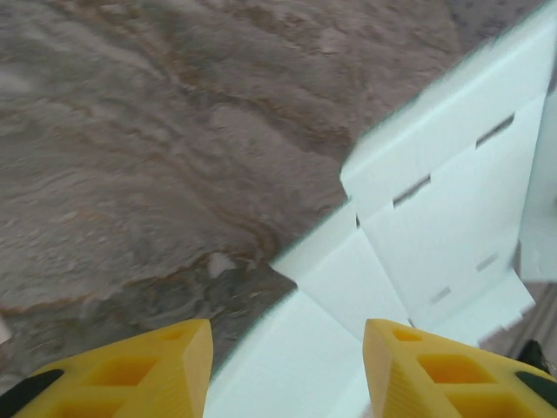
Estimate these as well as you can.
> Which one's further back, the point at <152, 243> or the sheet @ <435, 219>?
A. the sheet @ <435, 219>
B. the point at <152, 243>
B.
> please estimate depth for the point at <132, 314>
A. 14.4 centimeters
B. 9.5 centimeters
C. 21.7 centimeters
C.
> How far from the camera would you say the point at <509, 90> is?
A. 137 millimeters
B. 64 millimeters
A.
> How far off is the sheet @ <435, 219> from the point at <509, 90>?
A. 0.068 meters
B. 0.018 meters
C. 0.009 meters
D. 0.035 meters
A.
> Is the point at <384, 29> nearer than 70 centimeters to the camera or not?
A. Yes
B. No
A.
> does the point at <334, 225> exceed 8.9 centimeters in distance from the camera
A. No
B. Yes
B.
